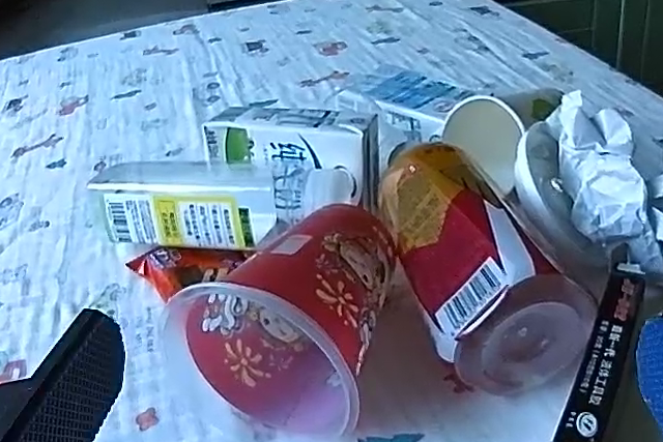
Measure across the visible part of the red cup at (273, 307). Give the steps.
Actual span ≈ 8.1 cm
Opposite edges: (187, 287), (372, 331)
Span in the image = √((372 − 187)² + (331 − 287)²) = 190 px
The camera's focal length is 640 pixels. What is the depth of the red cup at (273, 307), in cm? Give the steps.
Depth = focal length × actual span / span in the image = 640 × 8.1 / 190 = 27.3 cm
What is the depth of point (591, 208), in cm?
32.7
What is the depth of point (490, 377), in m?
0.267
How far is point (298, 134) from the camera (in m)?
0.390
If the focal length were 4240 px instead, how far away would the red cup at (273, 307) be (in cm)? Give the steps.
Depth = focal length × actual span / span in the image = 4240 × 8.1 / 190 = 180.8 cm
